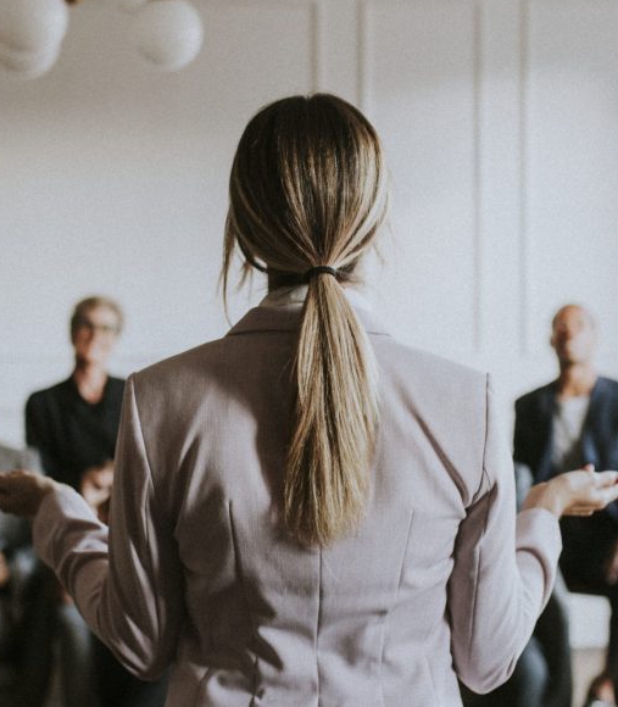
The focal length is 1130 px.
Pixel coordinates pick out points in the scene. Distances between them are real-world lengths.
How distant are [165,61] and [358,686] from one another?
288 centimetres

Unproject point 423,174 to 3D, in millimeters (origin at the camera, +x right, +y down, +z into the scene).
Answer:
(560, -873, 5548)

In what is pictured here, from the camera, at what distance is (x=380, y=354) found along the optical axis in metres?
1.15

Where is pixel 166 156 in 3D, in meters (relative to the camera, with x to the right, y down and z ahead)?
(-0.69, -0.95, 5.50)

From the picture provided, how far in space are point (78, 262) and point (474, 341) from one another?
1.96m

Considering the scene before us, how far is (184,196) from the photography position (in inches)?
216

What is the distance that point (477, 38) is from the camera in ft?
18.2

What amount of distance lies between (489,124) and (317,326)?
4.65 meters

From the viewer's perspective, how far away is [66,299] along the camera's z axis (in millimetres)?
5469

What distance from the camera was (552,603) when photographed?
10.4ft

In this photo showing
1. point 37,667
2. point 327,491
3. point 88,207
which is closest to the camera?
point 327,491

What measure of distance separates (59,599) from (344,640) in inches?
92.7

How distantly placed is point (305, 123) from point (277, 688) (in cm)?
56

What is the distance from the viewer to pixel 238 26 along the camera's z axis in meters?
5.48

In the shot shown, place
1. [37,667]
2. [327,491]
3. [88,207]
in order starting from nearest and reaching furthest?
[327,491]
[37,667]
[88,207]

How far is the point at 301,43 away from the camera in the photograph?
5.50 metres

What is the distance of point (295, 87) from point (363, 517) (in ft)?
15.3

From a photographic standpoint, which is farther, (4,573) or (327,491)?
(4,573)

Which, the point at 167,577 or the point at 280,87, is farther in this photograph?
the point at 280,87

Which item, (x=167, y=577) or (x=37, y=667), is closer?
(x=167, y=577)

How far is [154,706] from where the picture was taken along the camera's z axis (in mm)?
3107

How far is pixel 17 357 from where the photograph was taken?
5425mm

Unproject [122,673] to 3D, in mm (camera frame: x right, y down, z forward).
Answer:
(-528, 906, 3206)
